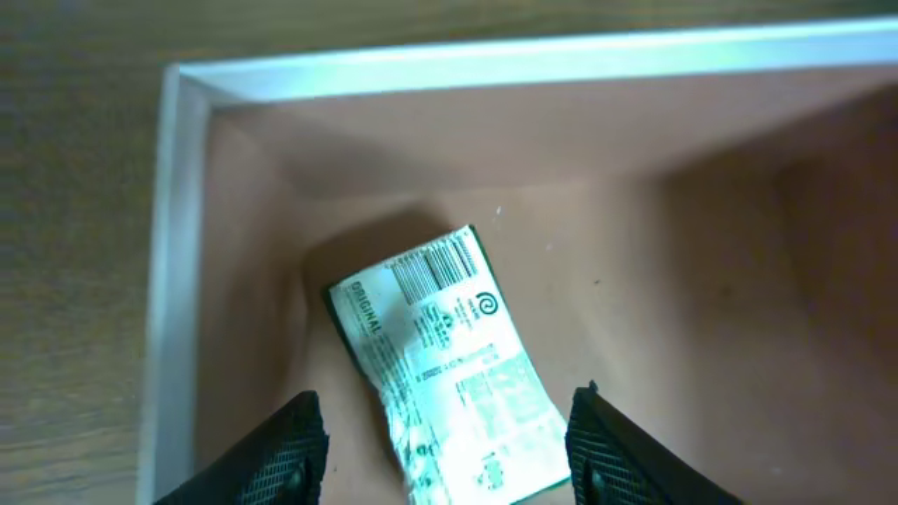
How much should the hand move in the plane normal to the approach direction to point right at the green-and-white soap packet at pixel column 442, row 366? Left 0.001 metres and down 0.024 metres.
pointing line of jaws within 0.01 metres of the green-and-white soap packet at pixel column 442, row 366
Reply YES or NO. NO.
